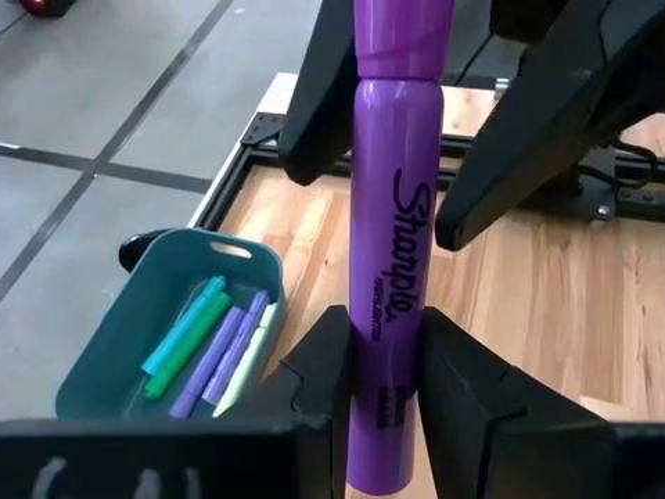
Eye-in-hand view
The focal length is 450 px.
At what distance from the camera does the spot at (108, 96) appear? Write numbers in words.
two hundred twenty-nine centimetres

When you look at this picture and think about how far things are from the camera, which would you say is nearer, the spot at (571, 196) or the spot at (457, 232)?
the spot at (457, 232)

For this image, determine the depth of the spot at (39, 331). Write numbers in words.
one hundred fifty-five centimetres

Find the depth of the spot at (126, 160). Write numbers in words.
one hundred ninety-nine centimetres

